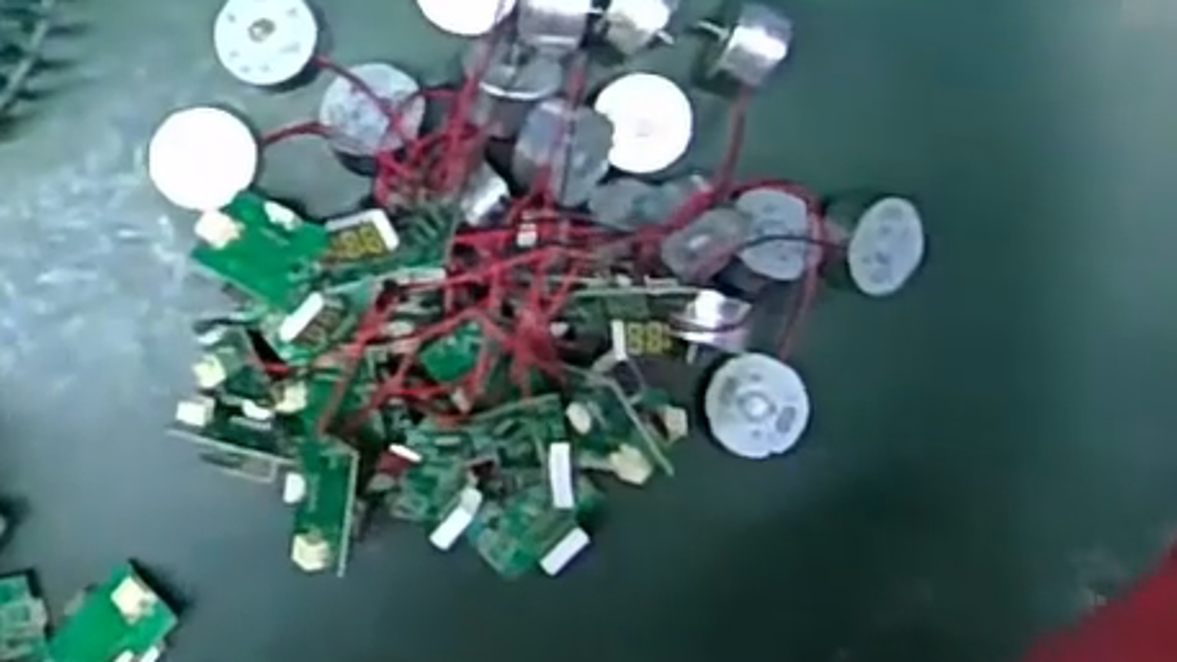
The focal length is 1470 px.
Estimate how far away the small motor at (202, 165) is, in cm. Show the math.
Edges: (146, 158), (259, 158)
True span ≈ 2.6 cm
Apparent span = 259 - 146 = 113 px
Depth = focal length · true span / apparent span = 1470 · 2.6 / 113 = 33.8 cm
